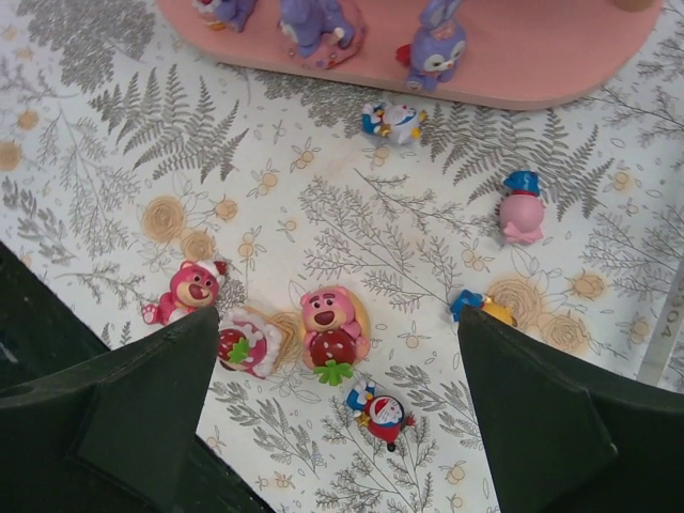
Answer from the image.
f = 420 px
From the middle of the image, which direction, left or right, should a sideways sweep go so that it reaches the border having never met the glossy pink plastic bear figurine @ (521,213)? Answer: left
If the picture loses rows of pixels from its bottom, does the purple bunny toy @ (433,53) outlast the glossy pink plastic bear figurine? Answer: yes
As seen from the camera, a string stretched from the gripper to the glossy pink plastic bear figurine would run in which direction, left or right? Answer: right
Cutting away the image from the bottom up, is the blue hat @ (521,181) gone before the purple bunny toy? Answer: yes
